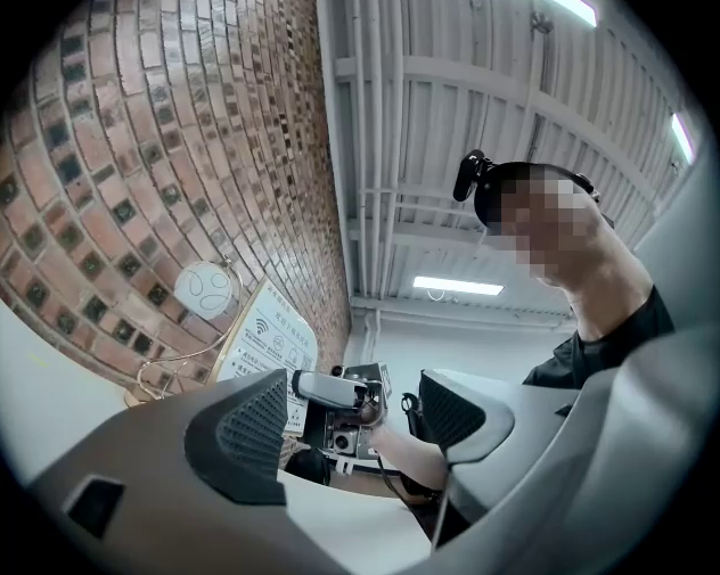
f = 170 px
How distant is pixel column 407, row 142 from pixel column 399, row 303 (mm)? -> ~2537 mm
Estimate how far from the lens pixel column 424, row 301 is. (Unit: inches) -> 128 in from the camera.
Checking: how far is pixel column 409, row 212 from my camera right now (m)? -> I'd estimate 2.08 m.
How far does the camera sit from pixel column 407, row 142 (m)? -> 1.44 m.
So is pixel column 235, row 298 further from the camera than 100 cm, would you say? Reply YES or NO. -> NO
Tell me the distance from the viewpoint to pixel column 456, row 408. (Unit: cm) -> Close to 6 cm.
